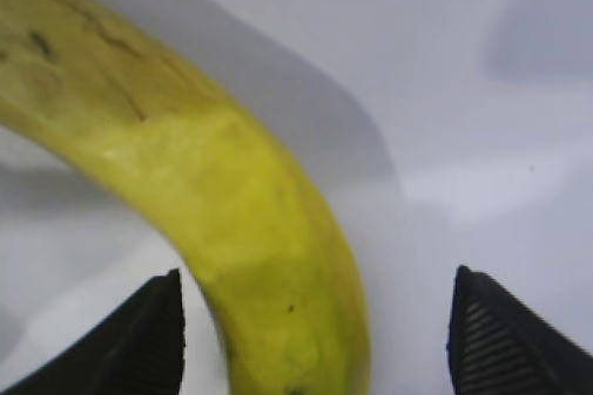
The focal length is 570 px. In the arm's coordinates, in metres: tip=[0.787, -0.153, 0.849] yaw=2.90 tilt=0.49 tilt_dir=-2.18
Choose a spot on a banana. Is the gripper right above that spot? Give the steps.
Banana: at (41, 59)
Spot straight below the gripper: (316, 310)
Offset right in the picture ≈ -0.051 m
Offset up in the picture ≈ 0.047 m
Picture right, in the arm's axes = (cos(yaw), sin(yaw)) = (cos(2.90), sin(2.90)) = (-0.971, 0.239)
Picture up, in the arm's axes = (-sin(yaw), cos(yaw)) = (-0.239, -0.971)
Move = offset right × picture right + offset up × picture up = -0.051 × (-0.971, 0.239) + 0.047 × (-0.239, -0.971) = (0.038, -0.058) m
Goal = tip + move = (0.787, -0.153) + (0.038, -0.058) = (0.825, -0.211) m
Length of the move = √(0.038² + (-0.058)²) = 0.069 m
Lined up (within 0.02 m)? 0.069 ≥ 0.02, so no
